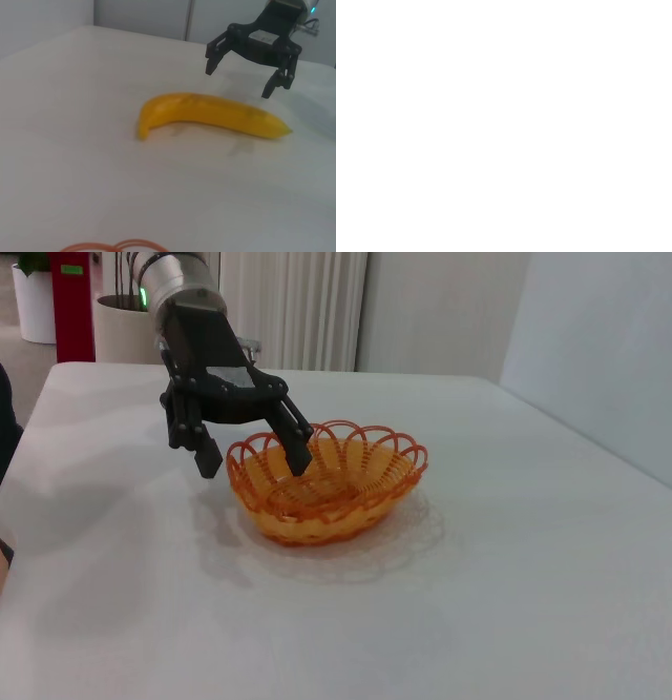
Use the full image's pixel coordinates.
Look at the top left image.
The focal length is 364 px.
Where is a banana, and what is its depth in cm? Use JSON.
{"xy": [213, 114], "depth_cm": 46.9}
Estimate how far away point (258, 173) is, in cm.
39.0
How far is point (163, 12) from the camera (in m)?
0.87
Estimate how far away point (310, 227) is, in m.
0.32
